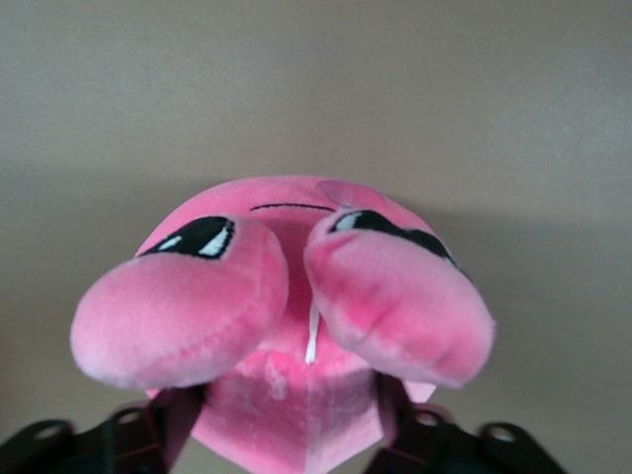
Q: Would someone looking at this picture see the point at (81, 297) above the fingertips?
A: Yes.
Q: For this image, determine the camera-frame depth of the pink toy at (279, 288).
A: 10.3 cm.
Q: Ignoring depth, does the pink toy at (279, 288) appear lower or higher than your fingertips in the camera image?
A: Higher.
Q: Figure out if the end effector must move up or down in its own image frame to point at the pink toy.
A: Up.
